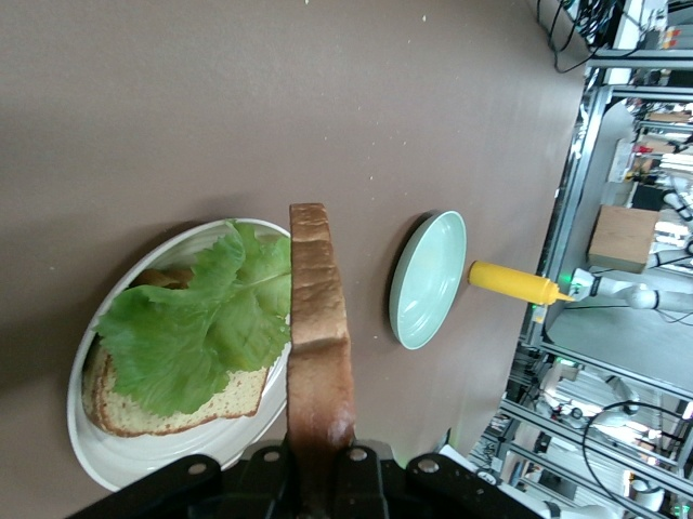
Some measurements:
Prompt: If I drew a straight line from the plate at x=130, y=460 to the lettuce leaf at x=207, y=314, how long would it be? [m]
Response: ~0.112 m

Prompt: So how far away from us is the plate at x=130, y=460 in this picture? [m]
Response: ~0.275 m

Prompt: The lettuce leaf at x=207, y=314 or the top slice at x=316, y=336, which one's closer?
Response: the top slice

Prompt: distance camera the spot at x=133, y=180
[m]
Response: ~0.242 m

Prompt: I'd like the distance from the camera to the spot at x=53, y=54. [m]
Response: ~0.196 m

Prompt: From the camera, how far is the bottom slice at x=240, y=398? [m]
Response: ~0.332 m

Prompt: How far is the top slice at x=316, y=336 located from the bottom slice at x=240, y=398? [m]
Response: ~0.230 m

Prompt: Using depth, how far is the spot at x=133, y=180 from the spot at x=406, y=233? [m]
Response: ~0.362 m

